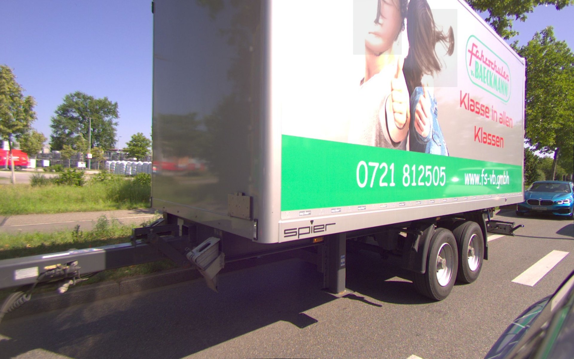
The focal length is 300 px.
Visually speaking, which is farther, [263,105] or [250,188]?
[250,188]

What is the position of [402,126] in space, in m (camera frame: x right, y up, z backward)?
(1.15, 0.46, -2.86)

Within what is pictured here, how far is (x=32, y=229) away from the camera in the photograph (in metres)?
7.06

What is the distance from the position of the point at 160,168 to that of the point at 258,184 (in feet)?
7.28

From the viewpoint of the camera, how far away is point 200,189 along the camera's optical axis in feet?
9.05

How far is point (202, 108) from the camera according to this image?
2.73 meters

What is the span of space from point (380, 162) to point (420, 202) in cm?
76

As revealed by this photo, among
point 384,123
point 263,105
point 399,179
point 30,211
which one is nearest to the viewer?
point 263,105

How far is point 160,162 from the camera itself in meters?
3.70

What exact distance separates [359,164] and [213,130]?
1.27 meters

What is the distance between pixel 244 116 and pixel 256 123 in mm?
172

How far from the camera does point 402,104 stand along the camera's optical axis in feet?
9.33

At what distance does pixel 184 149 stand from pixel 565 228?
1126 cm

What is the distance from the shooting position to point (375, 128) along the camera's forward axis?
8.50ft

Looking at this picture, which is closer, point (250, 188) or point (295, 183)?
point (295, 183)

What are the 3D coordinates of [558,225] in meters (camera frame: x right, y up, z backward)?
(8.87, -1.52, -9.55)

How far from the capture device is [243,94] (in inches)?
85.8

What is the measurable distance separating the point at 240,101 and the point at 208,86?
0.60m

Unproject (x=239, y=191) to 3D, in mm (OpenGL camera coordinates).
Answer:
(-329, -112, -2230)

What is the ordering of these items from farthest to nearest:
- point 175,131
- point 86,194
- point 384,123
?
point 86,194
point 175,131
point 384,123

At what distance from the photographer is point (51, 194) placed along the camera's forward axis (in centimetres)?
1105

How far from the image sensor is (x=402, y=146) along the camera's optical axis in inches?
112

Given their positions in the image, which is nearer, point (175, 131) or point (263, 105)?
point (263, 105)
